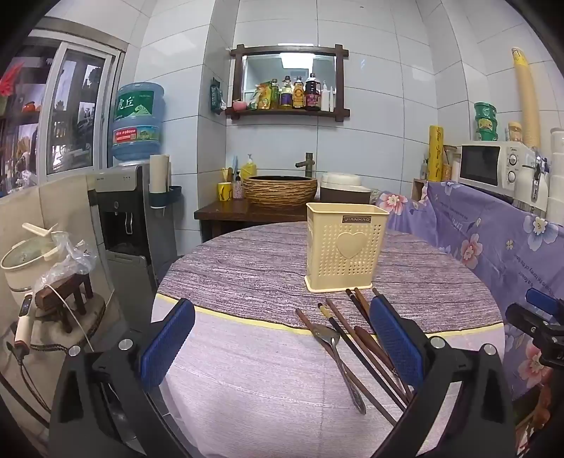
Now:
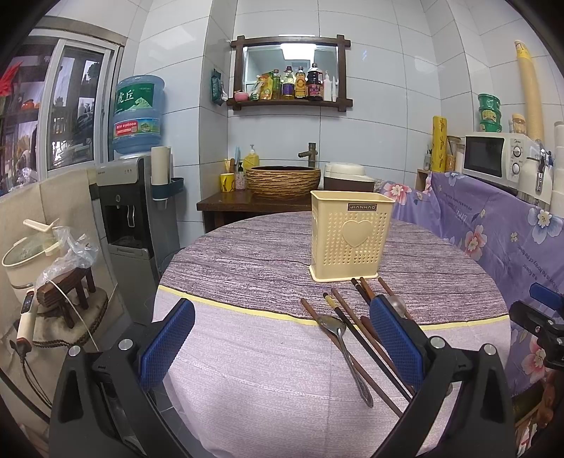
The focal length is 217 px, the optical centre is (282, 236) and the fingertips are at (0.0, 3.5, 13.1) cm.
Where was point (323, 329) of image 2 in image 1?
[317, 339]
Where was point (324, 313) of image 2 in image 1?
[318, 323]
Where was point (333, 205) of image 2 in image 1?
[328, 218]
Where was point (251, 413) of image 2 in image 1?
[246, 418]
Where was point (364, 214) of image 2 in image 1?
[358, 226]
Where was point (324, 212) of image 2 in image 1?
[319, 225]
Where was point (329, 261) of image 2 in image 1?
[323, 272]
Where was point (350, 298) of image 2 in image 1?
[345, 308]
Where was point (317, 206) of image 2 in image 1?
[312, 218]
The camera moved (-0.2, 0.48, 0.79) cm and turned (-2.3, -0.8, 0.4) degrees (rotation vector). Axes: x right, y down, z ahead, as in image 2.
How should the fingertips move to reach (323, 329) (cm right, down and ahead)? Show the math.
In image 1: (317, 339)
Lens distortion: small
Corrected for the turn = (317, 339) rotated by (2.3, 0.8, -0.4) degrees = (320, 328)
Shift in x = 320 - 323 = -3 px, too small to triangulate
Depth by eye ≈ 27.4 cm
Right of the camera ≈ 5.6 cm
Down from the camera ≈ 12.8 cm
Offset = (right, down, depth) - fingertips = (5.6, 12.8, 27.4) - (0.0, 3.5, 13.1) = (5.6, 9.3, 14.3) cm
Between the fingers? no
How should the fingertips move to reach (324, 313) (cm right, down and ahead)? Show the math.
In image 1: (318, 323)
Lens distortion: small
Corrected for the turn = (318, 323) rotated by (2.3, 0.8, -0.4) degrees = (321, 313)
Shift in x = 321 - 324 = -3 px, too small to triangulate
Depth by eye ≈ 30.6 cm
Right of the camera ≈ 6.2 cm
Down from the camera ≈ 11.6 cm
Offset = (right, down, depth) - fingertips = (6.2, 11.6, 30.6) - (0.0, 3.5, 13.1) = (6.2, 8.1, 17.5) cm
Between the fingers? no
